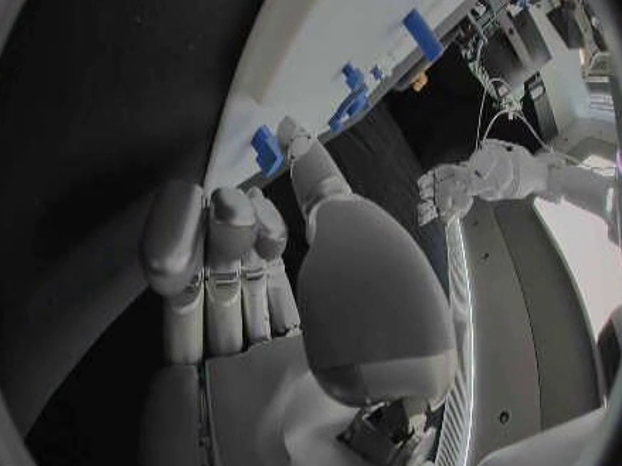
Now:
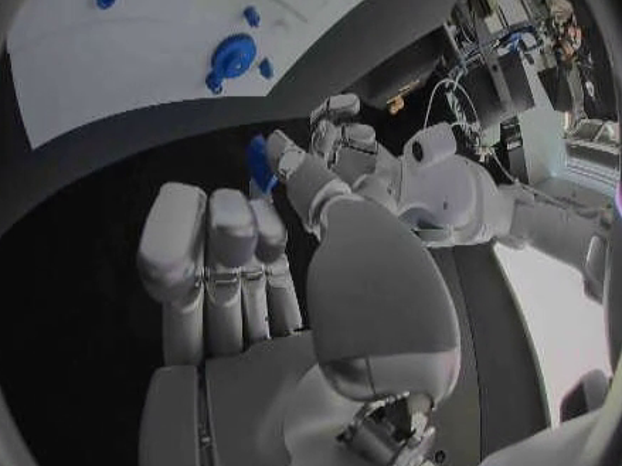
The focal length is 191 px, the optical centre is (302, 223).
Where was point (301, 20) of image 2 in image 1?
[390, 69]
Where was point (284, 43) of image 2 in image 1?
[374, 87]
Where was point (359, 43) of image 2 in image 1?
[411, 60]
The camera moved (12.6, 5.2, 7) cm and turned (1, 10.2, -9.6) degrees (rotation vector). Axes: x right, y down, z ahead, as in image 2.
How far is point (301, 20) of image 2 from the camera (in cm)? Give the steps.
In image 1: (390, 69)
Lens distortion: too large to triangulate
Depth by eye ≈ 20.4 cm
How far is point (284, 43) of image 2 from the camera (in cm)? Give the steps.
In image 1: (374, 87)
Lens distortion: too large to triangulate
Depth by eye ≈ 23.4 cm
